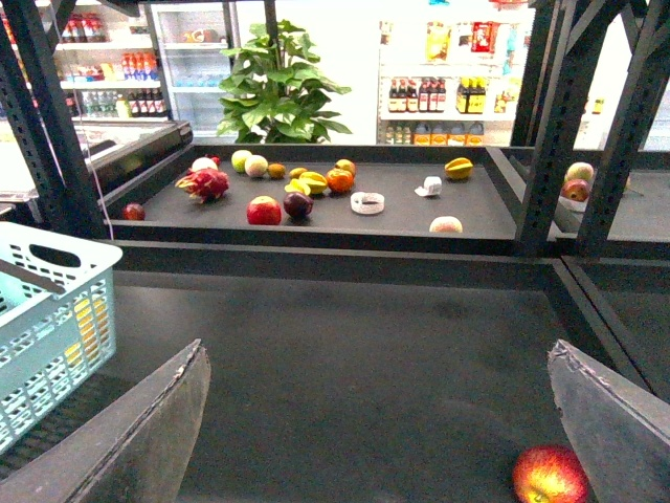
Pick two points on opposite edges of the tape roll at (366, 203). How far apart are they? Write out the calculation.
Physical span ≈ 9.4 cm
Edges: (351, 203), (383, 203)
Apparent span = 383 - 351 = 32 px
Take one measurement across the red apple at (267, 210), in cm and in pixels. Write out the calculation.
Physical span ≈ 8.8 cm
Edges: (247, 210), (281, 210)
Apparent span = 281 - 247 = 34 px
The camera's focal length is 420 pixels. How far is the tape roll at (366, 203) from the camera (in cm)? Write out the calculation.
Depth = focal length × physical span / apparent span = 420 × 9.4 / 32 = 123.4 cm
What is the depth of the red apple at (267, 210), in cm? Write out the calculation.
Depth = focal length × physical span / apparent span = 420 × 8.8 / 34 = 108.7 cm
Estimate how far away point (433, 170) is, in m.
1.50
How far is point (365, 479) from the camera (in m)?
0.53
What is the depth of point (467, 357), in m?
0.71
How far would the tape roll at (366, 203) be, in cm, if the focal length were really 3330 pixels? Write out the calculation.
Depth = focal length × physical span / apparent span = 3330 × 9.4 / 32 = 978.2 cm
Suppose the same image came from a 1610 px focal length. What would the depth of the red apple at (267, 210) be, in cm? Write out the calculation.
Depth = focal length × physical span / apparent span = 1610 × 8.8 / 34 = 416.7 cm
